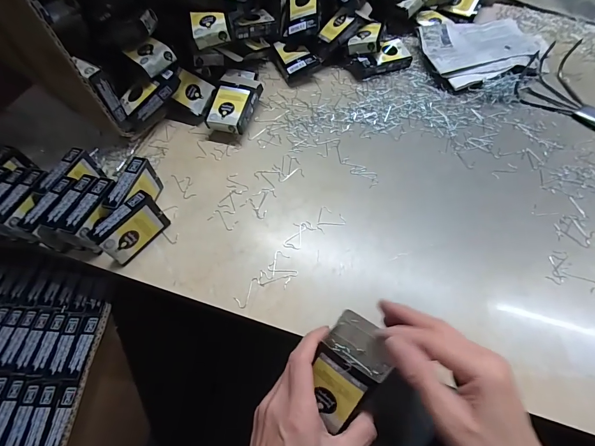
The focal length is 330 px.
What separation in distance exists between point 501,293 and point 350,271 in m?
0.161

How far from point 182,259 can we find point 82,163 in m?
0.175

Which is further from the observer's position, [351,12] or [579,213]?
[351,12]

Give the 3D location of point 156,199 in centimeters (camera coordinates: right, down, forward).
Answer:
(-18.1, -3.1, 42.2)

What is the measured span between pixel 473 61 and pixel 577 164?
0.213 m

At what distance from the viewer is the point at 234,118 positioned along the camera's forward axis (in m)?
0.452

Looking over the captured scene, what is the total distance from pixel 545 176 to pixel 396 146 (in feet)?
0.636

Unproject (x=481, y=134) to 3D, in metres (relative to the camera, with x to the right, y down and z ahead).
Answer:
(0.262, -0.126, 0.459)

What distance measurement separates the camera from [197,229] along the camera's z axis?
0.402m

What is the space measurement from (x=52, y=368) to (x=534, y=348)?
519 millimetres

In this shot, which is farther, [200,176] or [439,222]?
[200,176]

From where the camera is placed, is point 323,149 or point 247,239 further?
point 323,149

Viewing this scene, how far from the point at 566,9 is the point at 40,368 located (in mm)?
999

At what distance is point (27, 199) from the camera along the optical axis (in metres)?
0.373

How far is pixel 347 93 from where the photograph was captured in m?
0.516

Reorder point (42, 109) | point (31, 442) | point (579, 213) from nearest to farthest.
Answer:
point (31, 442), point (579, 213), point (42, 109)

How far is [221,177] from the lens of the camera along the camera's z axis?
441mm

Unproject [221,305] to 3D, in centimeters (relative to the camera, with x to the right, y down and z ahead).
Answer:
(-8.1, 8.8, 35.1)

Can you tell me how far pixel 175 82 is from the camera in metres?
0.460

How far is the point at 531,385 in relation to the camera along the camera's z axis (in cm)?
30.2

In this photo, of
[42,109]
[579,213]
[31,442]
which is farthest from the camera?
[42,109]

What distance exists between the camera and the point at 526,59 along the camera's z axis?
48.9 centimetres

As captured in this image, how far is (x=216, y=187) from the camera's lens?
1.420 feet
